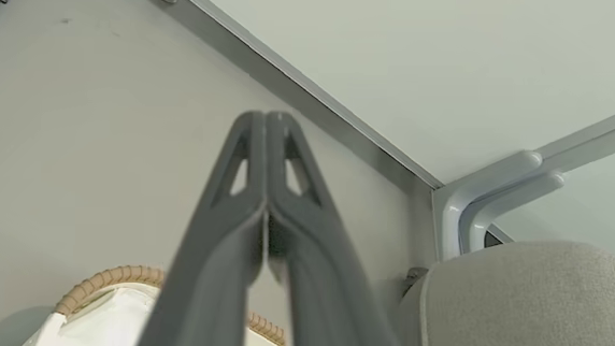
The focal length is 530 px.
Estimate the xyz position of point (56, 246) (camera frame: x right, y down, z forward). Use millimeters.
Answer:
(-239, 72, 494)

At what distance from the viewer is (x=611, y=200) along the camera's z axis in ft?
3.00

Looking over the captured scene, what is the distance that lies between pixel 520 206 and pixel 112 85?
2.273 ft

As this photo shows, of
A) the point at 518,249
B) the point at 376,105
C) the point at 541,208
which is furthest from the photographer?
the point at 541,208

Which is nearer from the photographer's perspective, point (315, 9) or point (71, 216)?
point (71, 216)

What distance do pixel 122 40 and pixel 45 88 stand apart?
135 millimetres

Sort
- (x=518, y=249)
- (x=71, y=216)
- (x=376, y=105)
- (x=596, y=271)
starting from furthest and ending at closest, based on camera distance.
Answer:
1. (x=376, y=105)
2. (x=518, y=249)
3. (x=596, y=271)
4. (x=71, y=216)

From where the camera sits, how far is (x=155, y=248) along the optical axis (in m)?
0.57

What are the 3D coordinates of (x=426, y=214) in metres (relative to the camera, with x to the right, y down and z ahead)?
(0.215, 0.071, 1.001)

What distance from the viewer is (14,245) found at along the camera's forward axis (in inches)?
18.34

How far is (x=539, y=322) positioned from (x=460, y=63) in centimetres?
32.9

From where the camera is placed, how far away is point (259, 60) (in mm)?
826

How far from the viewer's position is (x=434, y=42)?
690 mm

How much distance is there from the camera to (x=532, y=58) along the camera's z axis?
2.284ft

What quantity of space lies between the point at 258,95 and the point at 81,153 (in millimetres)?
315

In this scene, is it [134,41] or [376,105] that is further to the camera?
[376,105]

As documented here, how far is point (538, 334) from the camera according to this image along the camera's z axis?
0.56 metres

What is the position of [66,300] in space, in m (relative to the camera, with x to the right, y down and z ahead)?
(-0.154, 0.082, 0.334)

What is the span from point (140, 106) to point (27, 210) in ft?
0.63

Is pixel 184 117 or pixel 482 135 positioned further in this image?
pixel 482 135

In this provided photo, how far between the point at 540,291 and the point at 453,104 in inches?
11.42

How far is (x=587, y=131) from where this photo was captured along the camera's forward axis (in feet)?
2.61

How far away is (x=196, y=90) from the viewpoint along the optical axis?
700 millimetres
